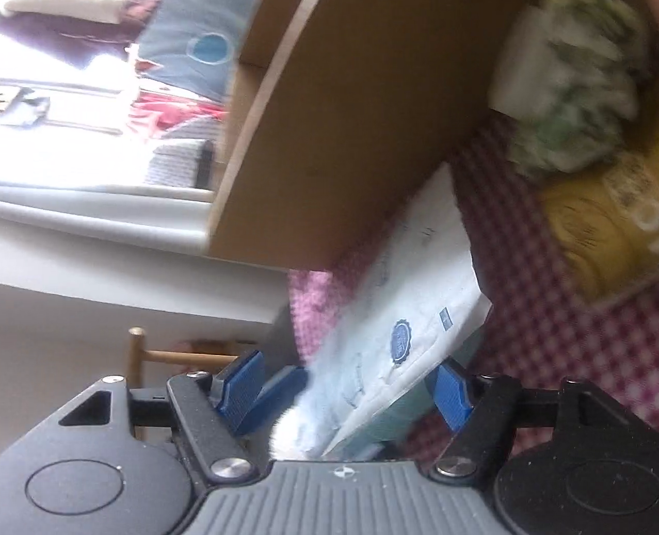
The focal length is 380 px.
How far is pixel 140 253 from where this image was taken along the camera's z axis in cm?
116.4

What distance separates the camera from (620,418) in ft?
0.207

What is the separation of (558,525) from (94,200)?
1376mm

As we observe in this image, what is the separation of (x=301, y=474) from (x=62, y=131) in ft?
8.530

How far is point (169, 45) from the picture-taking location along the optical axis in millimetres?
1562

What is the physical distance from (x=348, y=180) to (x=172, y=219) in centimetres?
111.7

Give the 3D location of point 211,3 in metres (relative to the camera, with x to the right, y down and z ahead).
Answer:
(-0.553, -1.199, 1.400)

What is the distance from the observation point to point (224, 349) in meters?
1.407

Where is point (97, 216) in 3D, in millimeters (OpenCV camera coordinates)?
(-777, -166, 1111)

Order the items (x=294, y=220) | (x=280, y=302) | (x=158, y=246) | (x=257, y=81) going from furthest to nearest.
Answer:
1. (x=280, y=302)
2. (x=158, y=246)
3. (x=257, y=81)
4. (x=294, y=220)

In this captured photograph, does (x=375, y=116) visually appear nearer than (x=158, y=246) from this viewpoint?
Yes

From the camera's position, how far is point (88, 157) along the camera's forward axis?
6.222ft

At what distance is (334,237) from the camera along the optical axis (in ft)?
0.936

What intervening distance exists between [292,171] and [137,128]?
2127mm

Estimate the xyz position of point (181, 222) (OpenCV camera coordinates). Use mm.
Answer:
(-494, -148, 1212)

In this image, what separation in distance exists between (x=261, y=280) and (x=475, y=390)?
4.110 ft

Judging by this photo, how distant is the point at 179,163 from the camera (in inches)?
56.41

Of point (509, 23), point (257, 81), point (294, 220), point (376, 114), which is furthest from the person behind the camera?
point (257, 81)

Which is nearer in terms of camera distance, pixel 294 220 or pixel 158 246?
pixel 294 220

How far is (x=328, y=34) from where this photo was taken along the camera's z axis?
5.38 inches

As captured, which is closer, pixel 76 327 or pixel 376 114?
pixel 376 114

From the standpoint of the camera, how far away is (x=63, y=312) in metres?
1.122

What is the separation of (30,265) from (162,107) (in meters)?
1.244
